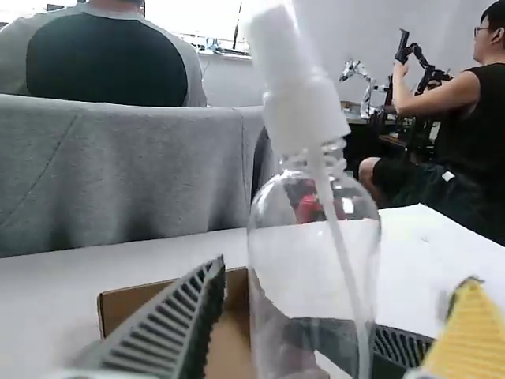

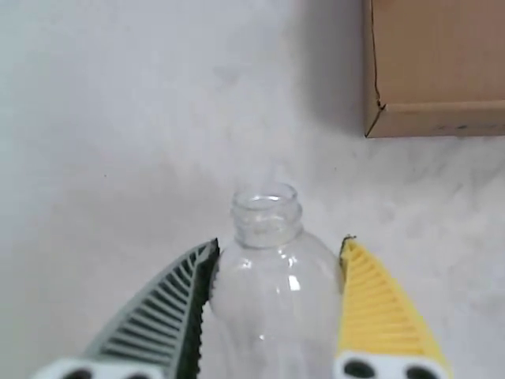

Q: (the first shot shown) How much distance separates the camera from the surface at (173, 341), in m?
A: 0.088
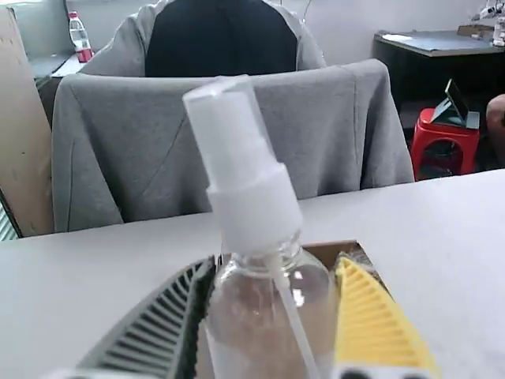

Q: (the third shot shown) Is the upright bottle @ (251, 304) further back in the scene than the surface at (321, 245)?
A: no
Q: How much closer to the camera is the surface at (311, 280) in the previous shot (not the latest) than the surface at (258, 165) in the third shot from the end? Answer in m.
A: 0.451
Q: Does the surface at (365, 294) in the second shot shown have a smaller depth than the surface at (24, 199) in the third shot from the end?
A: yes
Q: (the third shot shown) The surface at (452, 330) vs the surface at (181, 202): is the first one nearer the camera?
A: yes
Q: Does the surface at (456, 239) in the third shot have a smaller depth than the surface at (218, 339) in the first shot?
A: no
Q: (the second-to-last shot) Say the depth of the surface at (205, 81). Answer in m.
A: 0.229
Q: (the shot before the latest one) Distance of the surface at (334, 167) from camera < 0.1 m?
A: no
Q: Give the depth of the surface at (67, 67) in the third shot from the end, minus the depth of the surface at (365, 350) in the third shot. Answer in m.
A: 0.508
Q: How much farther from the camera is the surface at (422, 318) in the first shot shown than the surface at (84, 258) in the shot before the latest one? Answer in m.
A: 0.180
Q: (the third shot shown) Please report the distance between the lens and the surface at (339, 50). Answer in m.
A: 1.999
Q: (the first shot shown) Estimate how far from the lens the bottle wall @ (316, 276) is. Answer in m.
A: 0.097
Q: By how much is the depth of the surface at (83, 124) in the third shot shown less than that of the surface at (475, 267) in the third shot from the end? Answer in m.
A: 0.074
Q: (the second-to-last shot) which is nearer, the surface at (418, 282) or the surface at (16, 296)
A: surface at (418, 282)
